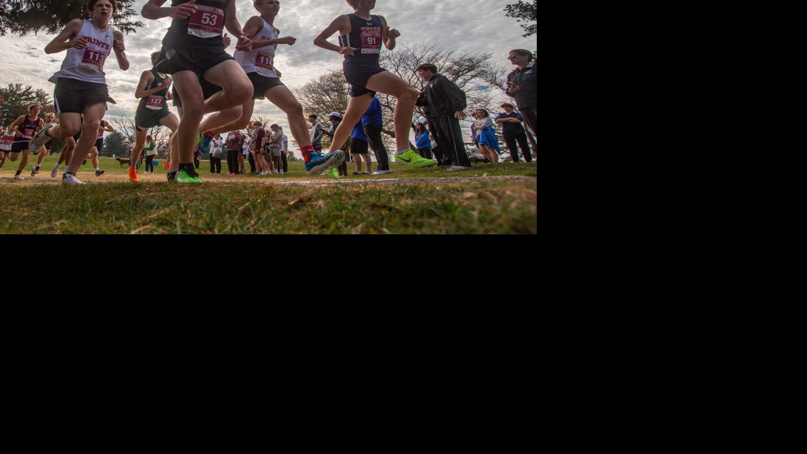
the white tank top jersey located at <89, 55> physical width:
0.40 m
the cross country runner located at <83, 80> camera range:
4.80 m
